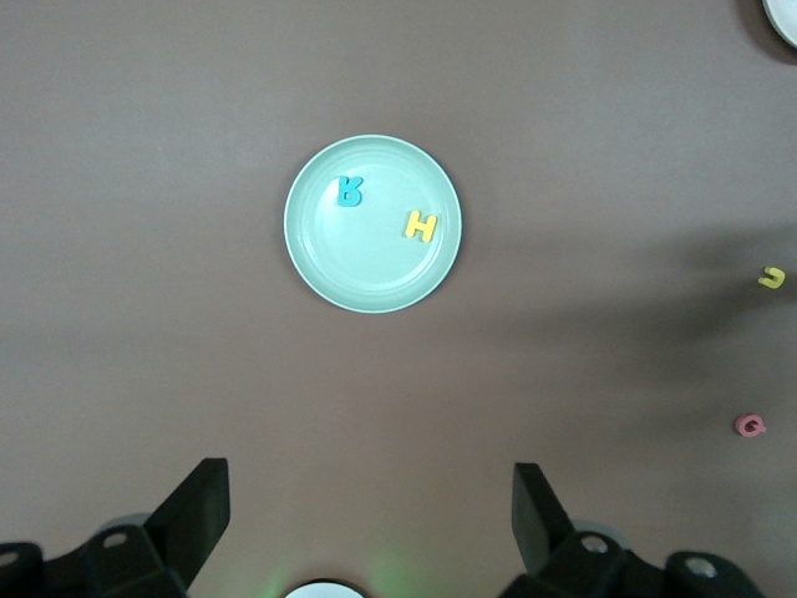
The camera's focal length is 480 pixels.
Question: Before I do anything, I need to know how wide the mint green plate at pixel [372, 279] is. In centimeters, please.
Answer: Around 20.1 cm

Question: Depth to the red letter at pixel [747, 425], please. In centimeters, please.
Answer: Around 65.4 cm

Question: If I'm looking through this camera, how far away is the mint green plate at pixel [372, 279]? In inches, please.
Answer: Around 22.8 in

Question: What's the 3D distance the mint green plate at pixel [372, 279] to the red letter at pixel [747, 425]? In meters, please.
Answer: Around 0.549 m

